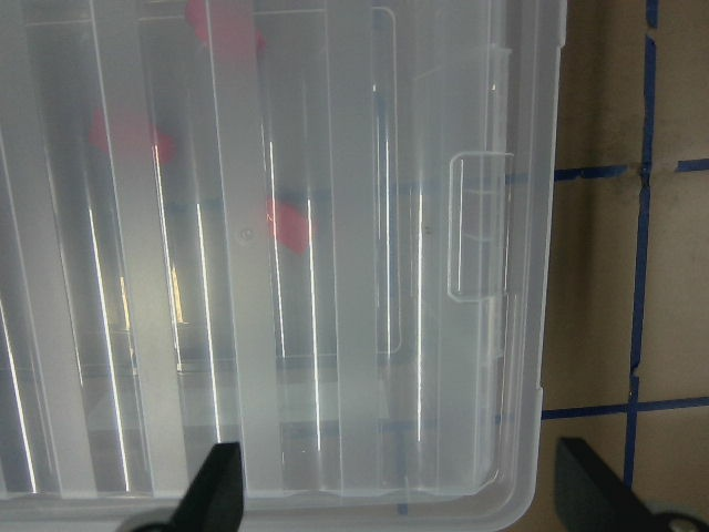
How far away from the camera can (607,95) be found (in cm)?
45.0

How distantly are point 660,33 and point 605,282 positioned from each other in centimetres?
22.3

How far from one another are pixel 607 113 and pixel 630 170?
0.185ft

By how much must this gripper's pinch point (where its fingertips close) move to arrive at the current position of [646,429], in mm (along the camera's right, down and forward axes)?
(283, 112, 366)

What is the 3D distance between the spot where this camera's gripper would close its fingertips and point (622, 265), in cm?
40.7

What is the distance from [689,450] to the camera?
53.2 centimetres

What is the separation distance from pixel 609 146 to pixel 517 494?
1.030 feet

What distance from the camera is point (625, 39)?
1.443 feet

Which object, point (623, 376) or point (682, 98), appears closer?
point (682, 98)

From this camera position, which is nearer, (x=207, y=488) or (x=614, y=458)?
(x=207, y=488)

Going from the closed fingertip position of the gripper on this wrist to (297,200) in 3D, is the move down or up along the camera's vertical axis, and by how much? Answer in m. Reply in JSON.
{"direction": "up", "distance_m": 0.101}

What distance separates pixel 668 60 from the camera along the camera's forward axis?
1.457 feet

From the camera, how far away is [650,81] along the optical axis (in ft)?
1.470

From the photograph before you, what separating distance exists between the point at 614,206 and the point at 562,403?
7.95 inches

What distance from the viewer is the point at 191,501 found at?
0.372 ft

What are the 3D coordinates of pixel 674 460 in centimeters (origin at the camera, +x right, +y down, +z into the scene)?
(32.8, 20.8, 53.4)

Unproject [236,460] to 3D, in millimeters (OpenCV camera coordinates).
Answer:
(-34, 54, 139)

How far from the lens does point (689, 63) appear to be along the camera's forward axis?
0.445 meters

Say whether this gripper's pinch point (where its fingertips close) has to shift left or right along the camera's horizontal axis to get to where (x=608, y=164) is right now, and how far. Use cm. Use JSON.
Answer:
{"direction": "right", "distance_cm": 21.4}

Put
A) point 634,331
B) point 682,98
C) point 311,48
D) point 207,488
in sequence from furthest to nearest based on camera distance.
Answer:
1. point 634,331
2. point 682,98
3. point 311,48
4. point 207,488

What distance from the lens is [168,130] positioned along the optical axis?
1.060ft

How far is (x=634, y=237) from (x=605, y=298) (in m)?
0.063

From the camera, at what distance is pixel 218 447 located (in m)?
0.141

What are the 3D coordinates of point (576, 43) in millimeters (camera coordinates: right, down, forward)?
(186, -189, 440)

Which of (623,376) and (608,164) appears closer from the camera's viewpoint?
(608,164)

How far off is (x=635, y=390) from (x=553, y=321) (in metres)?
0.116

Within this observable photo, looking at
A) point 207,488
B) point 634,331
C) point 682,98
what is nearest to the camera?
point 207,488
